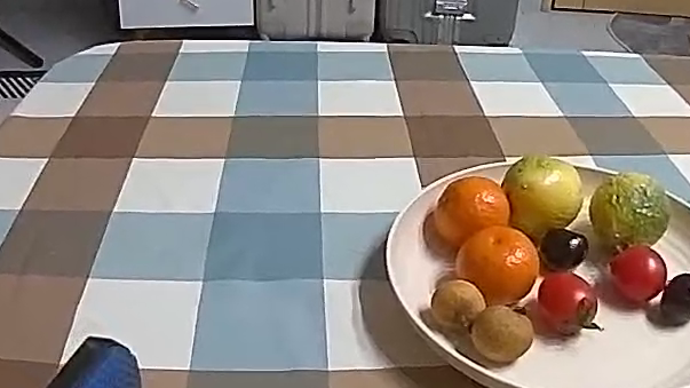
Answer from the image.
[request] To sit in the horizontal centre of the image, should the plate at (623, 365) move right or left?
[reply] Left.
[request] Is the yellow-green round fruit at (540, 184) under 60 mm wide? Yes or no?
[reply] Yes.
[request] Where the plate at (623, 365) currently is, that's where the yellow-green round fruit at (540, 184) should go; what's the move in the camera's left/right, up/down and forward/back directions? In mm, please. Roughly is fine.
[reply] 30 mm right, 82 mm down, 73 mm back.
